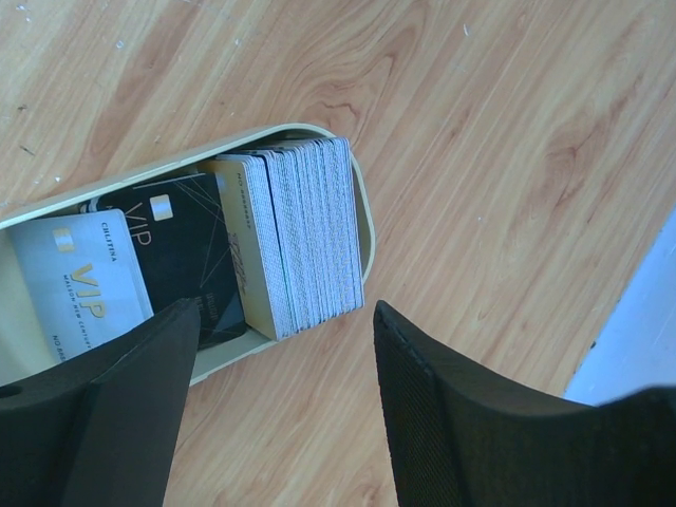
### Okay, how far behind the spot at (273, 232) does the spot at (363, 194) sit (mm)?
34

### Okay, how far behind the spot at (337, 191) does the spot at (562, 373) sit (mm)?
225

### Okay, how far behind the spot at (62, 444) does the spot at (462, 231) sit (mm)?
270

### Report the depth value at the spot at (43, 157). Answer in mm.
198

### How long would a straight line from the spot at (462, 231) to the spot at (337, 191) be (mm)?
152

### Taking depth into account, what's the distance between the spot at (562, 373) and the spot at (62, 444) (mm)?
452

